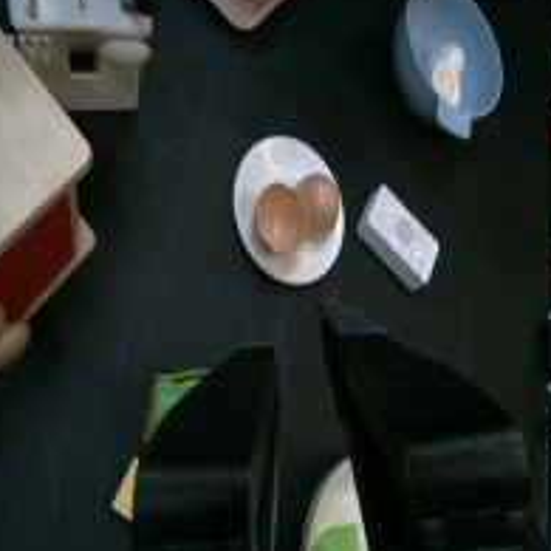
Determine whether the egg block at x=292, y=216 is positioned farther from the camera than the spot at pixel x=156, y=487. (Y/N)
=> Y
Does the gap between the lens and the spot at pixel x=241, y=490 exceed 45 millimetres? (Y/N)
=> Y
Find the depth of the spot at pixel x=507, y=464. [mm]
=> ~70 millimetres
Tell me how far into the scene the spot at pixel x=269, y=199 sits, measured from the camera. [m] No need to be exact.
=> ~0.39 metres
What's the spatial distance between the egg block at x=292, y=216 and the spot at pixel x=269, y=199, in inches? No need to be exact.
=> ~1 inch
